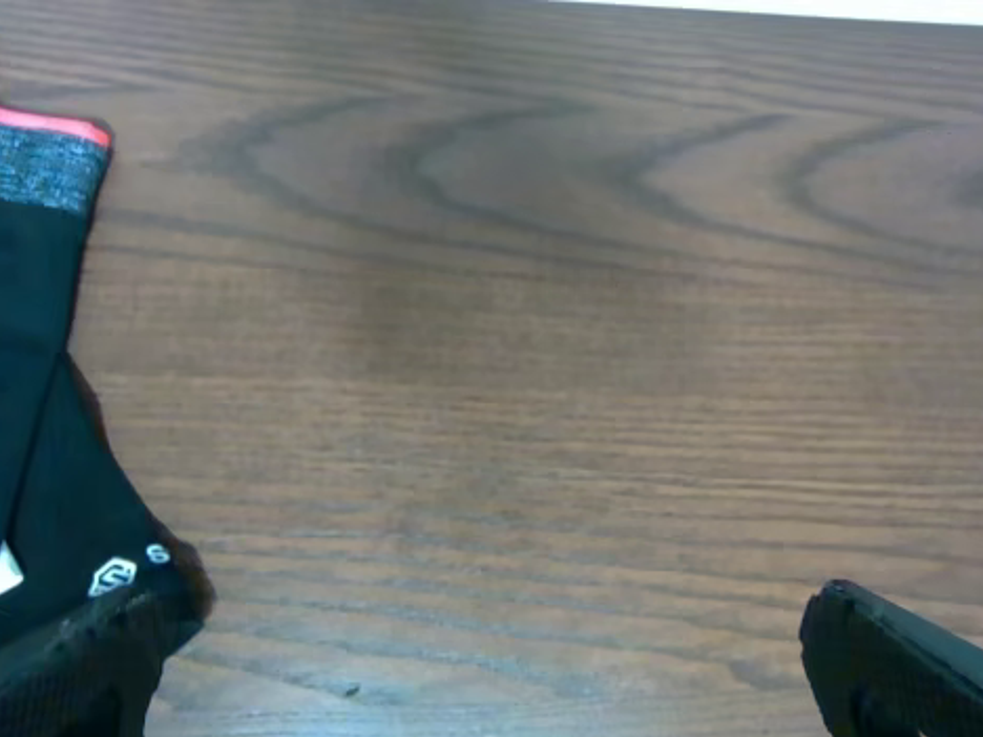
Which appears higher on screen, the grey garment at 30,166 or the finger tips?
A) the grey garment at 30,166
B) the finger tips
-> A
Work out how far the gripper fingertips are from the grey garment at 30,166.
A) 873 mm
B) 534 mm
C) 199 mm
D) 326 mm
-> D
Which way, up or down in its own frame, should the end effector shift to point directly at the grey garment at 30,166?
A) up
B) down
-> A
